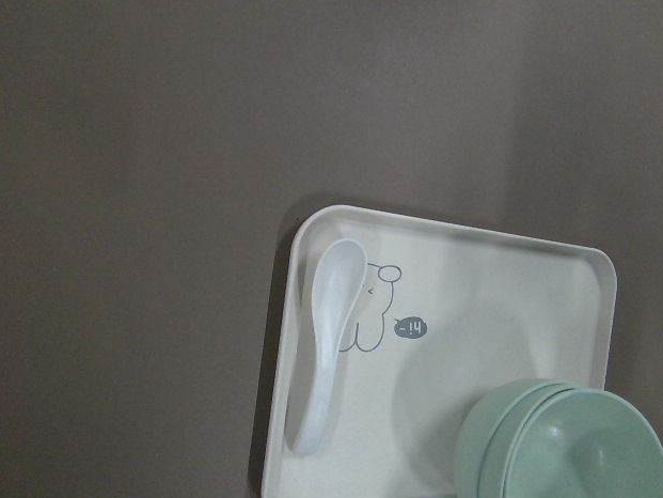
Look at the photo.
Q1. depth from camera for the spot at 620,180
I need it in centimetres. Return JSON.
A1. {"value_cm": 45.3}

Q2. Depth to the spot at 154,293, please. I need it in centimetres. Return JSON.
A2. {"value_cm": 29.4}

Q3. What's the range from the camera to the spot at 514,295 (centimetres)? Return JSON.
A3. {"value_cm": 40.7}

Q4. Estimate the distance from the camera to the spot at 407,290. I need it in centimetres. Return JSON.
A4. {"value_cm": 36.4}

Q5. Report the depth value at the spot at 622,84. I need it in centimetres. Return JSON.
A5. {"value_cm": 44.8}

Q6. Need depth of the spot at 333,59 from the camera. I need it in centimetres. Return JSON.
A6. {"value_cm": 33.3}

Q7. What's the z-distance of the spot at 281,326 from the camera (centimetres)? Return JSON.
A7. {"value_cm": 32.6}

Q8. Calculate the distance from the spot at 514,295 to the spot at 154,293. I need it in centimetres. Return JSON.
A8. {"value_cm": 27.9}

